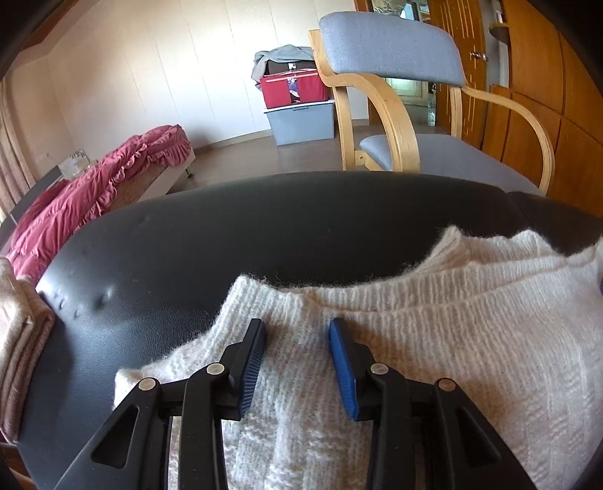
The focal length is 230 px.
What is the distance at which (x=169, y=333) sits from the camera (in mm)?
150

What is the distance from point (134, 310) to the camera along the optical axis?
0.561 ft

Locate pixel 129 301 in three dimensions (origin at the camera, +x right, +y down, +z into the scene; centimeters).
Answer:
(-16.1, 3.7, 18.0)

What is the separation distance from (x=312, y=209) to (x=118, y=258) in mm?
247

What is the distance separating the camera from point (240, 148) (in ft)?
6.43

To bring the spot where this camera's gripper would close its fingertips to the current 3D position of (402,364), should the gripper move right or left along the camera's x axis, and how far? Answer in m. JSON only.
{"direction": "right", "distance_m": 0.053}

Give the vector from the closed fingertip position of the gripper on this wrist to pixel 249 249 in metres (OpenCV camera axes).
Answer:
(-0.040, -0.046, 0.065)

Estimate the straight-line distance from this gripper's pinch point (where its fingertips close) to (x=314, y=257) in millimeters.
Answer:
62

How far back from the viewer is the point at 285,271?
172 mm

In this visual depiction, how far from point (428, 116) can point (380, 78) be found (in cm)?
274.8

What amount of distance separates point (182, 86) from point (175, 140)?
0.99 metres

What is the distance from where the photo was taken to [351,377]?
7.0 cm

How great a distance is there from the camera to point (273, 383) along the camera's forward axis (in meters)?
0.10

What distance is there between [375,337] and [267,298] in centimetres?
6.2

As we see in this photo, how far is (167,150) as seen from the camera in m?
1.23

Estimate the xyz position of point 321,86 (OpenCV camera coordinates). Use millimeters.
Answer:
(183, -1304, 1352)

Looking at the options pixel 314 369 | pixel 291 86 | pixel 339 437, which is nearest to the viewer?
pixel 339 437

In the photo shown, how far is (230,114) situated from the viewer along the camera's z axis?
1887 millimetres

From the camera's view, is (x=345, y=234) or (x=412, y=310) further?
(x=345, y=234)

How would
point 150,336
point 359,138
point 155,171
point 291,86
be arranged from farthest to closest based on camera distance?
point 359,138
point 291,86
point 155,171
point 150,336

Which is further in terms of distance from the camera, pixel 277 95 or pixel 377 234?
pixel 277 95

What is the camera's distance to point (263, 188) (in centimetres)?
26.2

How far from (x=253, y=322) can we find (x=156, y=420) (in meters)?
0.07

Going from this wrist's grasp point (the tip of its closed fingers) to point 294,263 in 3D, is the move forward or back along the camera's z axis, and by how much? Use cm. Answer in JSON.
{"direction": "forward", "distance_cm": 4.5}

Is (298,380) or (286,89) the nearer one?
(298,380)

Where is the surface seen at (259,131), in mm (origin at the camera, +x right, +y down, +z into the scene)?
(-375, -1308, 2041)

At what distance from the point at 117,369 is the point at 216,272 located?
123 millimetres
